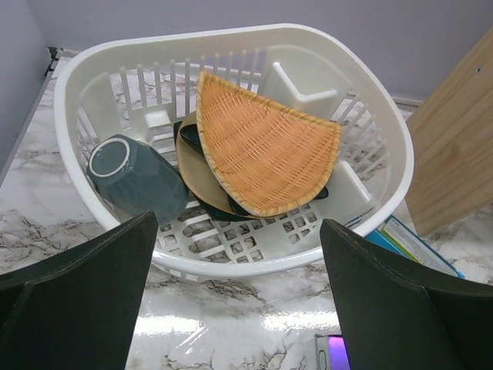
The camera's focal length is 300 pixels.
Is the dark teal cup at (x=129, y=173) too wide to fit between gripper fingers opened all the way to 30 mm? Yes.
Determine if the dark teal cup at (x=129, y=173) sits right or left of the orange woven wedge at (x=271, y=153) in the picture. left
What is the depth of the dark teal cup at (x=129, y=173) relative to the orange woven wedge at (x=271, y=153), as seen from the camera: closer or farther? closer
